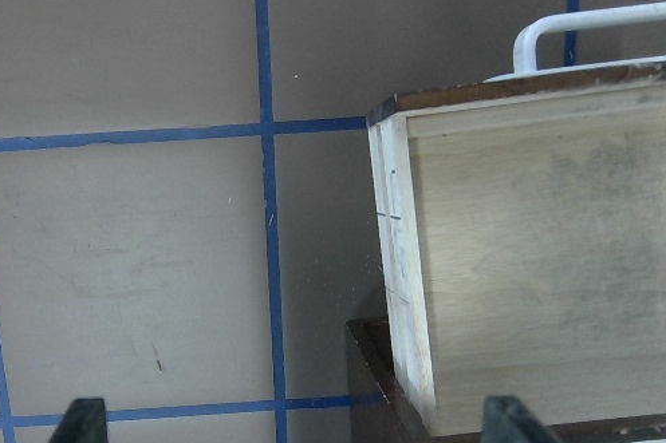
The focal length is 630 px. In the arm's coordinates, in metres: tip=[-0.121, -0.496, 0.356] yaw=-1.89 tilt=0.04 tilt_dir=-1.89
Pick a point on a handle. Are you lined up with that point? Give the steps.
Handle: pixel (638, 14)
Spot straight below the gripper: (257, 207)
Offset right in the picture ≈ 0.211 m
Offset up in the picture ≈ 0.126 m
Picture right, in the arm's axes = (cos(yaw), sin(yaw)) = (cos(-1.89), sin(-1.89)) = (-0.314, -0.949)
Picture up, in the arm's axes = (-sin(yaw), cos(yaw)) = (0.949, -0.314)
Move = offset right * picture right + offset up * picture up = 0.211 * (-0.314, -0.949) + 0.126 * (0.949, -0.314) = (0.053, -0.240) m
New position = tip + move = (-0.121, -0.496) + (0.053, -0.240) = (-0.068, -0.736) m
Distance to move = sqrt(0.053^2 + (-0.240)^2) = 0.246 m
Lined up (within 0.02 m)? 0.246 >= 0.02, so no
